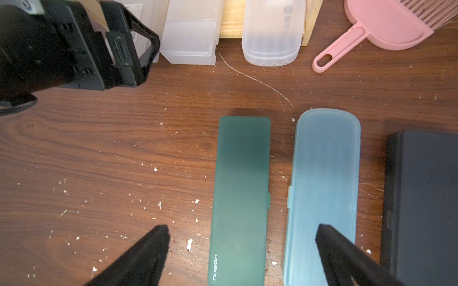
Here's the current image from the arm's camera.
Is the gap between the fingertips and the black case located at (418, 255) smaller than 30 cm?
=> Yes
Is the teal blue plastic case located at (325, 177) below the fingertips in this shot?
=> No.
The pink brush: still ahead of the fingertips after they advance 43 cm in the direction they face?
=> No
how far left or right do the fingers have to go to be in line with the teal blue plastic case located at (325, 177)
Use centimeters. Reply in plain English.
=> Lining my fingers up with the teal blue plastic case located at (325, 177) takes a sideways move of 11.2 cm right.
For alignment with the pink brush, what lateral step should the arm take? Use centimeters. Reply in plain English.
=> The horizontal offset in the image from the tool tip to the pink brush is 21.6 cm right.
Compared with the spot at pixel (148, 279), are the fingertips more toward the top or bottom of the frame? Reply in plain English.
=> The fingertips are closer to the top edge than the spot at pixel (148, 279).
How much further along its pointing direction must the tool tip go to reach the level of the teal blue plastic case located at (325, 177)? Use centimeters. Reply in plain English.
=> The along-axis distance from the fingertips to the teal blue plastic case located at (325, 177) works out to 10.1 cm.
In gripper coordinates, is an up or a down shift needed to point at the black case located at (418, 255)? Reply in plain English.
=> In the gripper's frame, pointing straight at the black case located at (418, 255) requires the gripper to move down.
